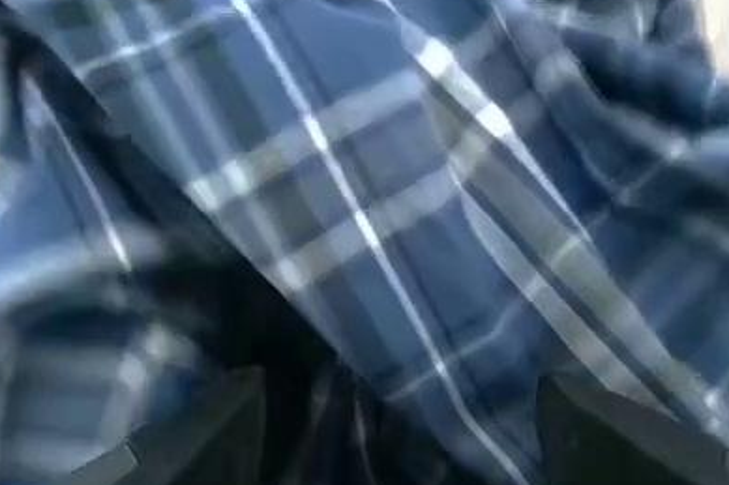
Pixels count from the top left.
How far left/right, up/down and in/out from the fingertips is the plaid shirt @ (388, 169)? It's 0.002 m to the left, 0.036 m up and 0.025 m forward.
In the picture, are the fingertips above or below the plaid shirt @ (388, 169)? The fingertips appear below the plaid shirt @ (388, 169) in the picture.
